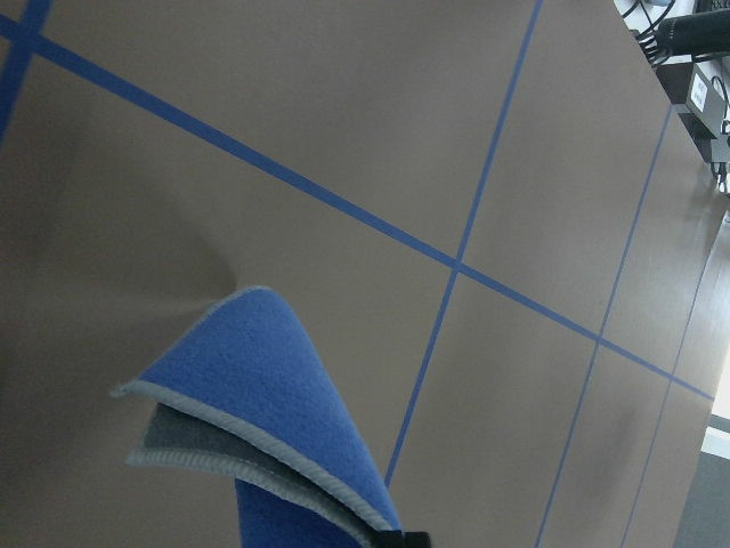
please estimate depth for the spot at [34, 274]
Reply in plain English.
Depth: 298 mm.
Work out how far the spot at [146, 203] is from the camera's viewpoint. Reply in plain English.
Roughly 332 mm from the viewpoint.
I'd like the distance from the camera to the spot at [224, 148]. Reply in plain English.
It's roughly 360 mm from the lens.
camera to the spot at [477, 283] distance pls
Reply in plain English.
Close to 581 mm.
